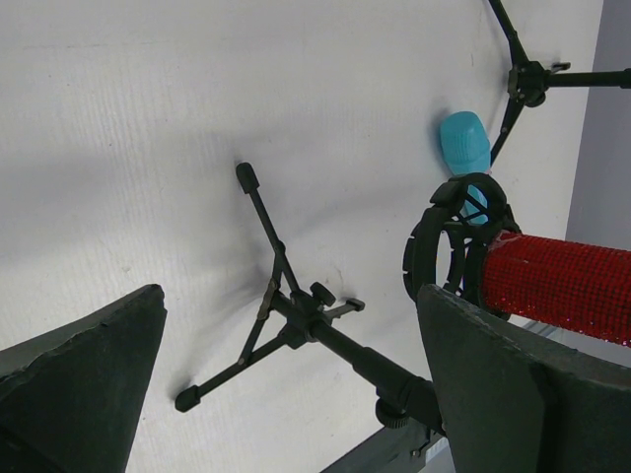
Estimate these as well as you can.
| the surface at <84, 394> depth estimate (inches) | 3.5 |
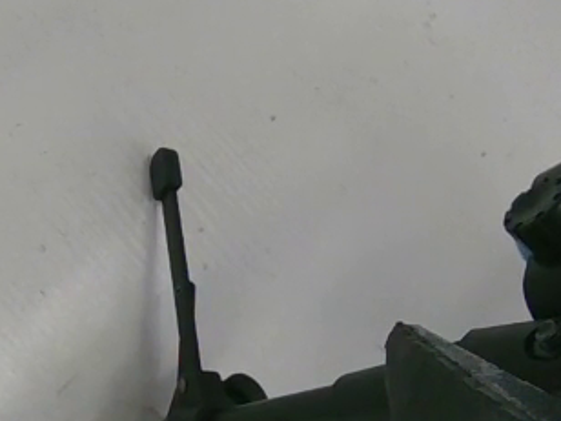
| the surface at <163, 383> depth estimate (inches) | 12.5 |
